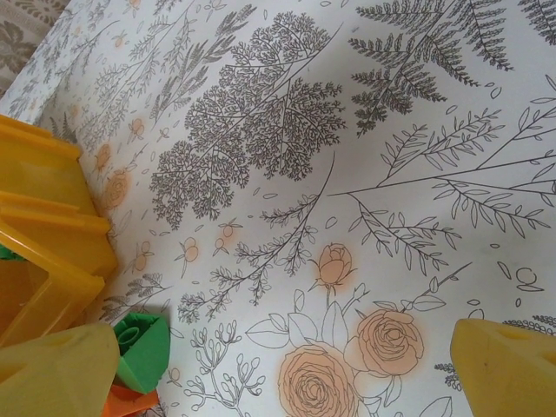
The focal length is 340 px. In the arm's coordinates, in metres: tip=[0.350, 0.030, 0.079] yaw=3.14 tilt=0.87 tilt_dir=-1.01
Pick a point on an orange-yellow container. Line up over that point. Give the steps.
Orange-yellow container: pixel (47, 290)
Spot straight below the gripper: (364, 322)
Error right in the image ~ -0.182 m
Error up in the image ~ 0.018 m
Image right, in the arm's axes = (cos(yaw), sin(yaw)) = (cos(3.14), sin(3.14)) = (-1.000, 0.002)
Image up, in the arm's axes = (-sin(yaw), cos(yaw)) = (-0.002, -1.000)
Move = error right * image right + error up * image up = -0.182 * (-1.000, 0.002) + 0.018 * (-0.002, -1.000) = (0.182, -0.018) m
Target = tip + move = (0.350, 0.030) + (0.182, -0.018) = (0.532, 0.012) m
Distance to move = sqrt(0.182**2 + (-0.018)**2) = 0.183 m
Lined up already (within 0.02 m)? 0.183 >= 0.02, so no
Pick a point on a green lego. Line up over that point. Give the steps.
Green lego: pixel (142, 334)
Spot straight below the gripper: (364, 322)
Error right in the image ~ -0.129 m
Error up in the image ~ -0.007 m
Image right, in the arm's axes = (cos(yaw), sin(yaw)) = (cos(3.14), sin(3.14)) = (-1.000, 0.002)
Image up, in the arm's axes = (-sin(yaw), cos(yaw)) = (-0.002, -1.000)
Move = error right * image right + error up * image up = -0.129 * (-1.000, 0.002) + (-0.007) * (-0.002, -1.000) = (0.129, 0.007) m
Target = tip + move = (0.350, 0.030) + (0.129, 0.007) = (0.479, 0.037) m
Distance to move = sqrt(0.129**2 + 0.007**2) = 0.129 m
Lined up already (within 0.02 m)? 0.129 >= 0.02, so no
